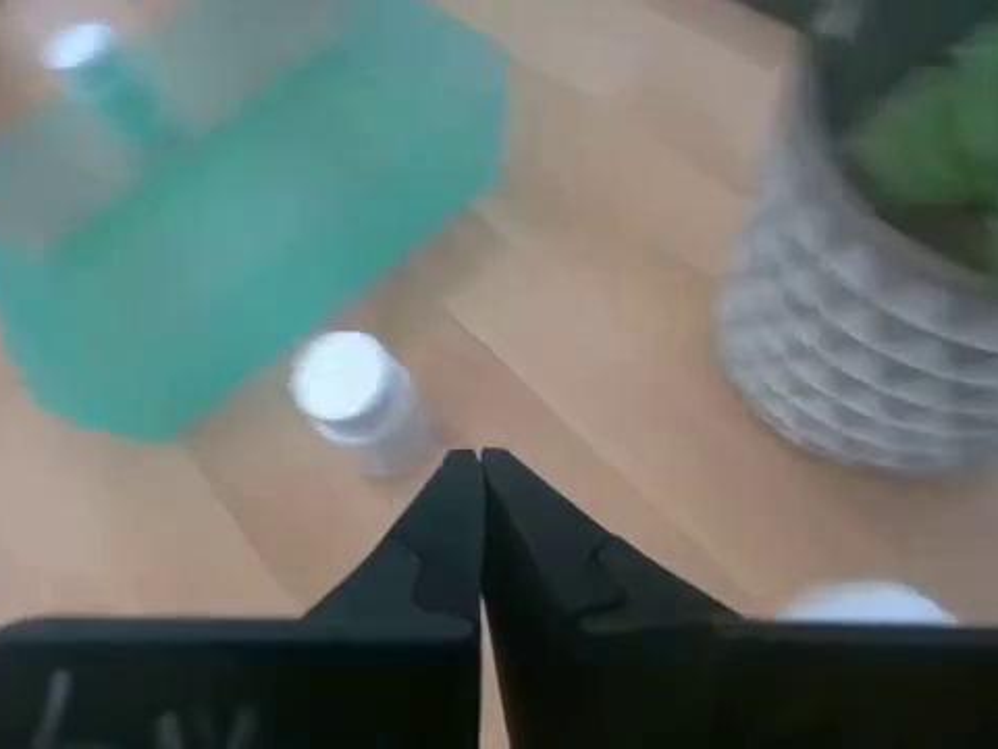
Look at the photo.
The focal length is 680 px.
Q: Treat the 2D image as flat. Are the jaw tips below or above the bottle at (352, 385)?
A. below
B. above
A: A
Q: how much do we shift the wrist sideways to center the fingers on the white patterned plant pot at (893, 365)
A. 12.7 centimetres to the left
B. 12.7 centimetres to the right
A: B
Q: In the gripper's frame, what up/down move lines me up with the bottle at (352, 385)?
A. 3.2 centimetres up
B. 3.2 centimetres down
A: B
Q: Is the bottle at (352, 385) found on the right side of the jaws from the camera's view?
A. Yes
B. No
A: B
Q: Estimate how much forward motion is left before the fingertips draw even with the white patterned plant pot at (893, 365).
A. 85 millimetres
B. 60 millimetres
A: A
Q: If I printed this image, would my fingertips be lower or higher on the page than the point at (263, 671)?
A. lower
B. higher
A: B
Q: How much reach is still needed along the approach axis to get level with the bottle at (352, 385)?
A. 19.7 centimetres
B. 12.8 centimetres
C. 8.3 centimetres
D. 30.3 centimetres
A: B
